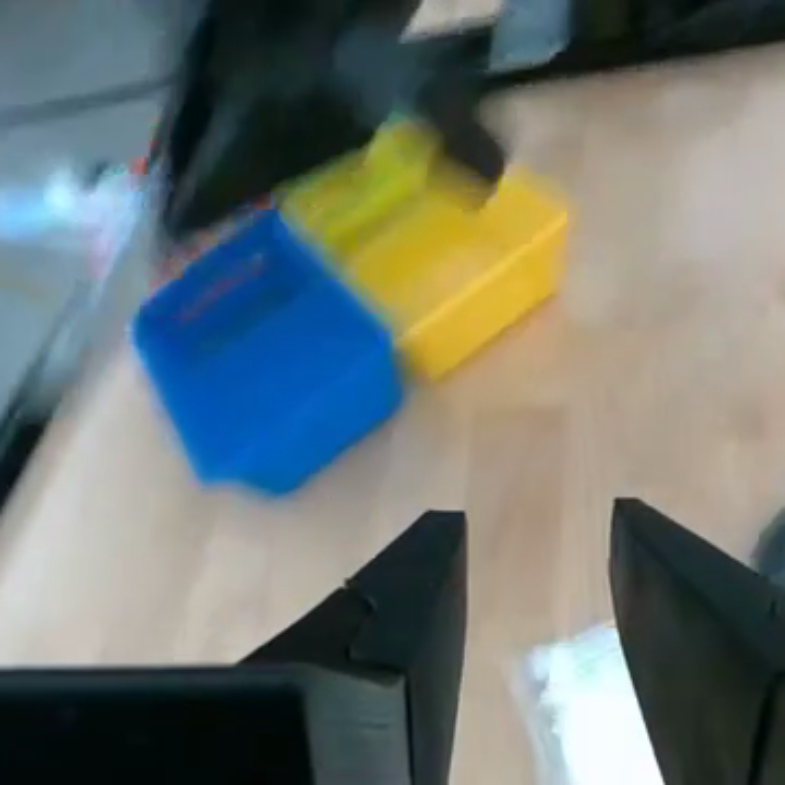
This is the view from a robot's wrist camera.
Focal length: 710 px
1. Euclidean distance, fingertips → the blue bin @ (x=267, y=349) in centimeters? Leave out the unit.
36.5
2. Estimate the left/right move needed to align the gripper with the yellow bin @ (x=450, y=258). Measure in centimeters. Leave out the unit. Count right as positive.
-2.3
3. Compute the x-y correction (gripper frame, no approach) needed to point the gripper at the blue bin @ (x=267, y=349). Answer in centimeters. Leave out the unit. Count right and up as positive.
(-13.8, -6.7)
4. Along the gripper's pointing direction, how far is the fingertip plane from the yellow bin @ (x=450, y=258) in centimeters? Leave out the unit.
35.9
